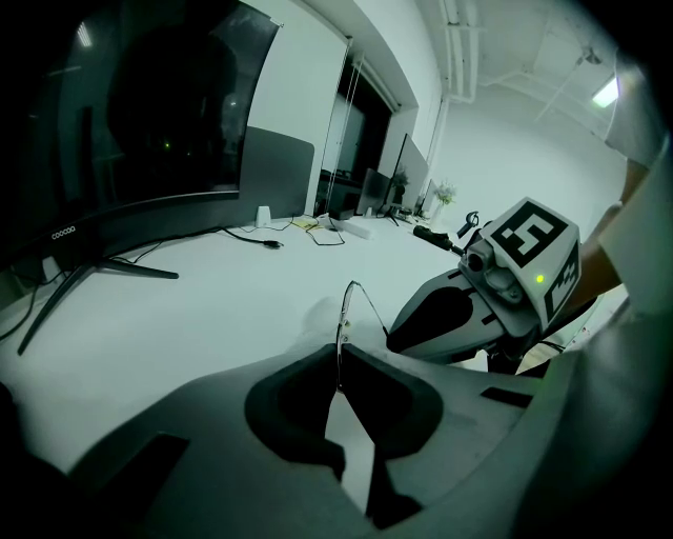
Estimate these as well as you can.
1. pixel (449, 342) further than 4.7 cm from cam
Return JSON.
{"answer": true}
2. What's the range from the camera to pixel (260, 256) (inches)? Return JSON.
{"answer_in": 11.9}
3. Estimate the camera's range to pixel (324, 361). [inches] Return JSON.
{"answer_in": 3.4}
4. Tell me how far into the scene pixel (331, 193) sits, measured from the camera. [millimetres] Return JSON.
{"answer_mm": 1101}
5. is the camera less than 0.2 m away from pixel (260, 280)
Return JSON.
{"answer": false}
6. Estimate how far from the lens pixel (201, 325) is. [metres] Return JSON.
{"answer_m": 0.152}
